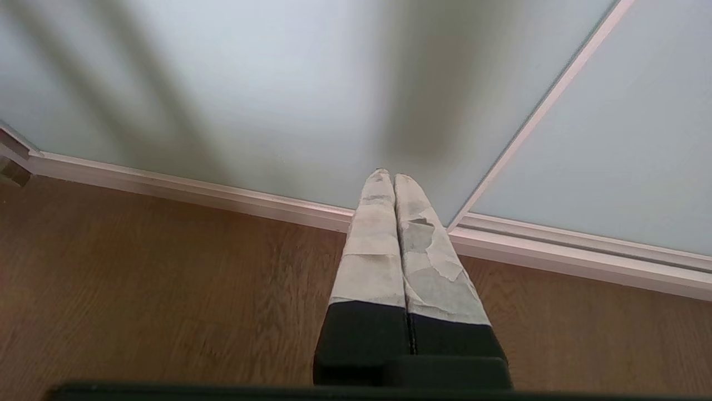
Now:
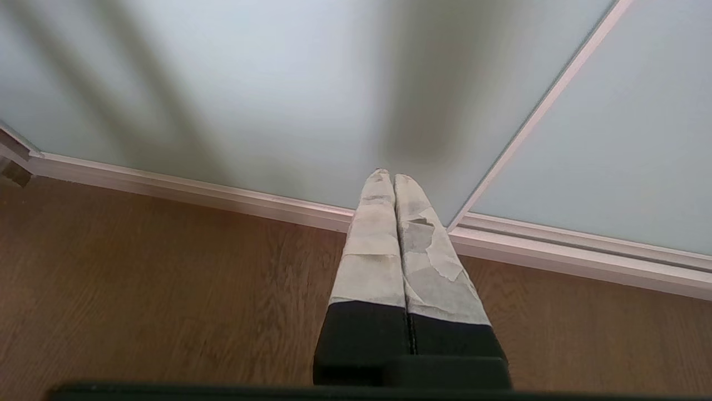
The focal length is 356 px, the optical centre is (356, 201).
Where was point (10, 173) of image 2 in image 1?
[10, 172]
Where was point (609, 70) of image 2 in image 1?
[609, 71]
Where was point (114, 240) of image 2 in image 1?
[114, 239]
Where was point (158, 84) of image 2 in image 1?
[157, 84]
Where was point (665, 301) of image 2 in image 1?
[665, 301]
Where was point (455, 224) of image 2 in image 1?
[455, 224]
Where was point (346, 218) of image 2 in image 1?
[346, 218]
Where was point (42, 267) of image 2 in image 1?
[42, 266]
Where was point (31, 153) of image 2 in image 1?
[31, 153]
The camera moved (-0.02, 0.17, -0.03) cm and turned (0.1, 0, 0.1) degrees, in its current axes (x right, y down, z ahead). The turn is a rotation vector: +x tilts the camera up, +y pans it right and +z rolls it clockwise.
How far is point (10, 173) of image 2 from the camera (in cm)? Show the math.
Same point in image 1: (10, 172)
Lens distortion: small
Corrected for the turn = (10, 172) rotated by (-0.1, 0, -0.1) degrees = (10, 173)
Shift in x = 10 − 10 = 0 px, too small to triangulate
Depth by eye ≈ 77.7 cm
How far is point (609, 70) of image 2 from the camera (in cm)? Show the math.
Same point in image 1: (609, 71)
Lens distortion: small
Corrected for the turn = (609, 71) rotated by (-0.1, 0, -0.1) degrees = (609, 71)
Shift in y = 71 − 70 = 1 px, too small to triangulate
Depth by eye ≈ 35.0 cm
